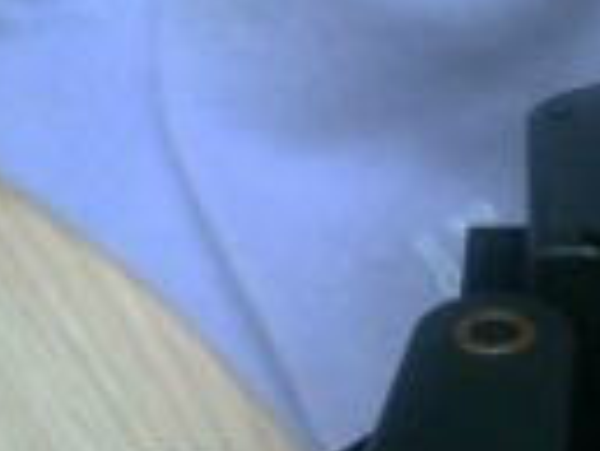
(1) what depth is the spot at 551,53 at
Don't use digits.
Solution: nine centimetres
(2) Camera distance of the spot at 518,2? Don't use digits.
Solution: ten centimetres
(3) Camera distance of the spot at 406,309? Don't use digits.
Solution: eleven centimetres
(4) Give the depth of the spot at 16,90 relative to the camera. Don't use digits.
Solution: thirteen centimetres
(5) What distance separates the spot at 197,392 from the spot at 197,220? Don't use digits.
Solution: two centimetres
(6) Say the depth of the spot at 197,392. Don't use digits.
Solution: twelve centimetres
